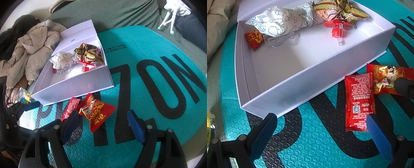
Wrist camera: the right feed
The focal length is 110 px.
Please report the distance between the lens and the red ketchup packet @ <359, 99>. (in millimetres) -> 125 millimetres.
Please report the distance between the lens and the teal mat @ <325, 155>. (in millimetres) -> 111 millimetres.
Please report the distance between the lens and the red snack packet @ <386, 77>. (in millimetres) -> 126 millimetres.
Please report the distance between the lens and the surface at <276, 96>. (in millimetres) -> 102 millimetres.
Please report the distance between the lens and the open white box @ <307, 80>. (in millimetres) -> 110 millimetres.
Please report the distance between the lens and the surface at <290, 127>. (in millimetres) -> 133 millimetres.
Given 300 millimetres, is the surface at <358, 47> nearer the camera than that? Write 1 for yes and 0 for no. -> 1
